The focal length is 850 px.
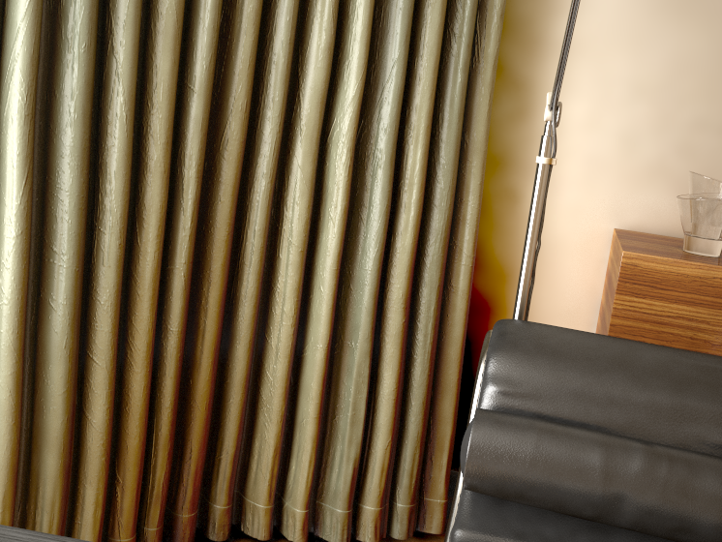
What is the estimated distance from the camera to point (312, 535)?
2.33 m

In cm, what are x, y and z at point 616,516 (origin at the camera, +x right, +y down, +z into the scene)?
(38, 36, 131)

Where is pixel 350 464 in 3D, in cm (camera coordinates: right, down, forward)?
(-3, 49, 222)

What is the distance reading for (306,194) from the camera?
203 cm

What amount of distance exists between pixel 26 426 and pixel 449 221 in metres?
1.12

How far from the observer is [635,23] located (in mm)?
2296

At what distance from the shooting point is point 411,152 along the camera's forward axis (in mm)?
2121

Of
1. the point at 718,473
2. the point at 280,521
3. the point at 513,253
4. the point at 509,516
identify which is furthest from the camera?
the point at 513,253

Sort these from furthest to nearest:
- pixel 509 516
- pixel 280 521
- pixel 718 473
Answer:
pixel 280 521
pixel 509 516
pixel 718 473

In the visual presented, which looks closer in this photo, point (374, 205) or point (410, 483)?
point (374, 205)

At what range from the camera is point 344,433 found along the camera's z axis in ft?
7.30

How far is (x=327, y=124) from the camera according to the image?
206cm

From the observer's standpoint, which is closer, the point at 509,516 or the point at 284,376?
the point at 509,516

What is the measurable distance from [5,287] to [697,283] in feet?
4.86

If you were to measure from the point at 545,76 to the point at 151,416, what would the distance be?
138cm

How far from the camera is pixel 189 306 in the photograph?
6.63ft

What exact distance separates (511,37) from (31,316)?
147 centimetres

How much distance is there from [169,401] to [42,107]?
28.2 inches

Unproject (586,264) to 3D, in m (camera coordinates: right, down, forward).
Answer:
(0.63, -0.02, 2.44)

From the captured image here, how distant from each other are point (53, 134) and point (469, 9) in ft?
3.46

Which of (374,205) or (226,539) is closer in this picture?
(374,205)

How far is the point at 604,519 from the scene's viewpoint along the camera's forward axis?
1324 mm

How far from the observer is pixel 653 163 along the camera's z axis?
235cm
